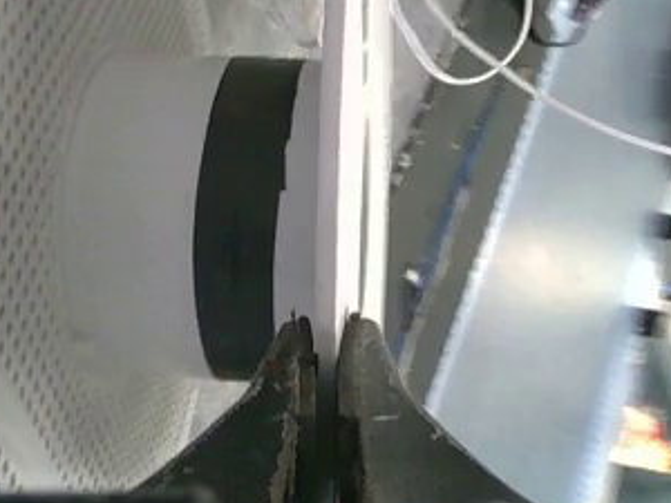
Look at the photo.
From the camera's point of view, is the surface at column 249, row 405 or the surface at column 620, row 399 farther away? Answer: the surface at column 620, row 399
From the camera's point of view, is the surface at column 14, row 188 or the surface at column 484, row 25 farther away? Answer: the surface at column 484, row 25
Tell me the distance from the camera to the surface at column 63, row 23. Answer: 0.191 m
